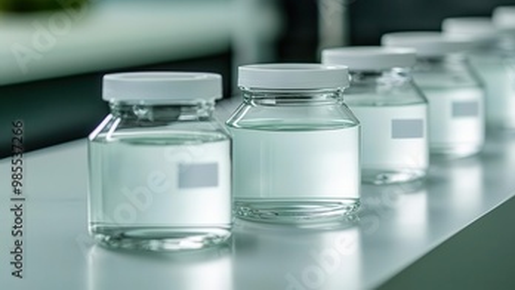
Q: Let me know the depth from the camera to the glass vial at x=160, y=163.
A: 72.5cm
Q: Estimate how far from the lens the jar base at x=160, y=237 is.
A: 73.1cm
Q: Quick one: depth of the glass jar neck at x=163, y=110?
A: 74.7cm
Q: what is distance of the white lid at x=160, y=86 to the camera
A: 73.6cm
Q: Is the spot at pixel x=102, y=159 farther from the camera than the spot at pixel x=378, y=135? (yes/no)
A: No
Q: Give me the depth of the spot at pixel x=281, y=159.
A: 77.6cm
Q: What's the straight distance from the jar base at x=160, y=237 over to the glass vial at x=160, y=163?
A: 2.8cm
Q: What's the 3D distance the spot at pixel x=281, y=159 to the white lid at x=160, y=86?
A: 6.5cm
